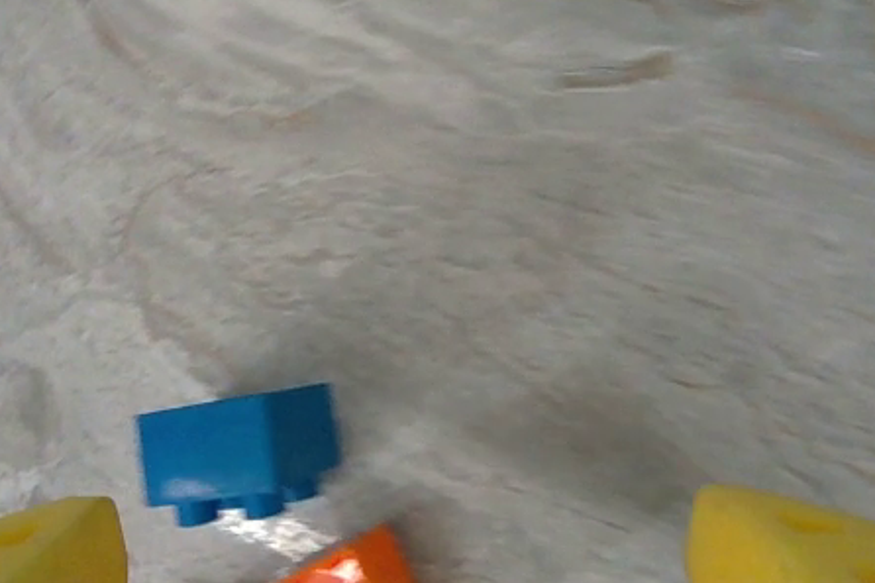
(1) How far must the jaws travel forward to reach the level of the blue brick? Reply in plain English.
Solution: Looking down the gripper's axis, the fingertips are behind the blue brick by 4.9 cm.
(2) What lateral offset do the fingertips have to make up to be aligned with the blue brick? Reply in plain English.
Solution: Lining my fingers up with the blue brick takes a sideways move of 2.8 cm left.
